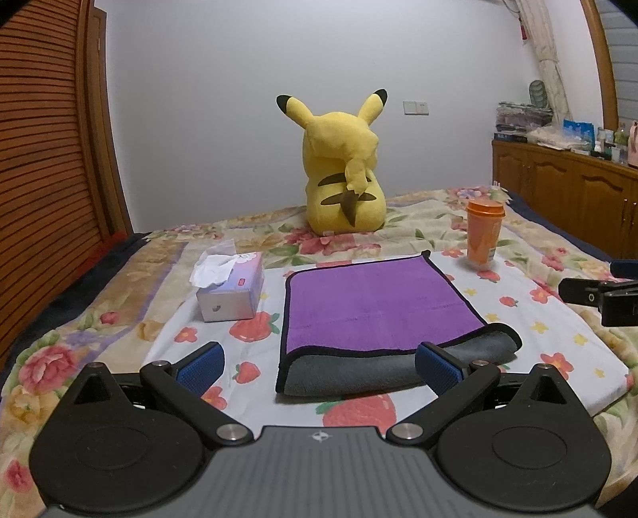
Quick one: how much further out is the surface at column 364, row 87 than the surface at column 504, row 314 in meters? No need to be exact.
Approx. 1.1 meters.
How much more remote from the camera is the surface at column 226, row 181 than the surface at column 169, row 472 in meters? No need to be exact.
Approx. 1.7 meters.
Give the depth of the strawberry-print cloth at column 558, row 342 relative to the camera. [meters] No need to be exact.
Approx. 0.3 meters.
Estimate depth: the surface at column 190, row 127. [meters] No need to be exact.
Approx. 1.5 meters.
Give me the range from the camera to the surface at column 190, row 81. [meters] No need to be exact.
Approx. 1.4 meters.
